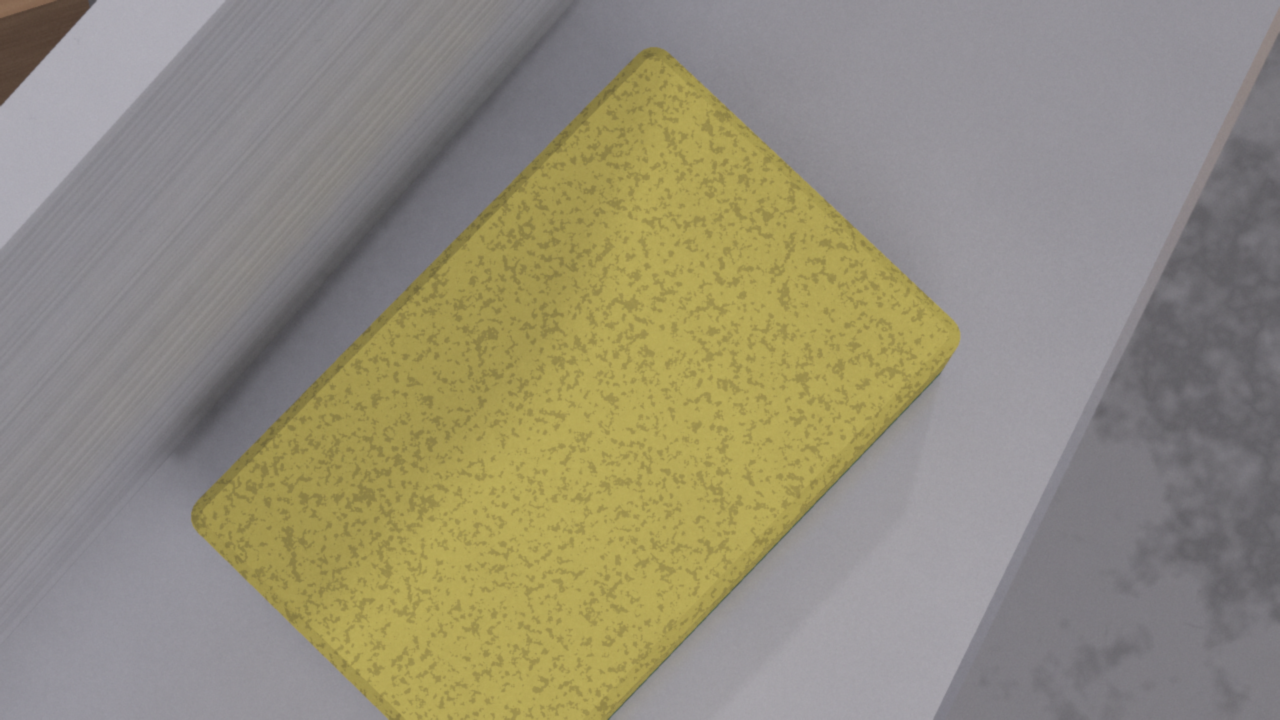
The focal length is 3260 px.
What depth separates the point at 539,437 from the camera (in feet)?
1.712

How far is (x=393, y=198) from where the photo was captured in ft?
1.825

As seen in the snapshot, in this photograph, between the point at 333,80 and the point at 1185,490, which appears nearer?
the point at 333,80

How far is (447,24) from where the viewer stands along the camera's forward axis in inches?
19.56

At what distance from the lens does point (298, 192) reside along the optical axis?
1.621 feet

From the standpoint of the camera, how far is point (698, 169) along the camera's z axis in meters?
0.528

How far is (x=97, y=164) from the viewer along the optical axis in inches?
15.55

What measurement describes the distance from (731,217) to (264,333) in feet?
0.271

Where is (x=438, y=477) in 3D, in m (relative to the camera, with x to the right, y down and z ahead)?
(-0.032, 0.019, 0.521)

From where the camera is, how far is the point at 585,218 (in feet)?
1.729

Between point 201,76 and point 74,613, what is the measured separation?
0.170m

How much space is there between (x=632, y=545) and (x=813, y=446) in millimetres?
33

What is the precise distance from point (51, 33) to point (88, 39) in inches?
2.99

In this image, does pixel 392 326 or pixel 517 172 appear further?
pixel 517 172

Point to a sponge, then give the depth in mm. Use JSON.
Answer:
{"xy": [580, 418], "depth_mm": 522}

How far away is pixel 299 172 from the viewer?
48.5 centimetres

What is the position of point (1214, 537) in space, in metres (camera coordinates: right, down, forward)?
(0.212, 0.066, 1.205)

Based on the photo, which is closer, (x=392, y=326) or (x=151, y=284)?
(x=151, y=284)
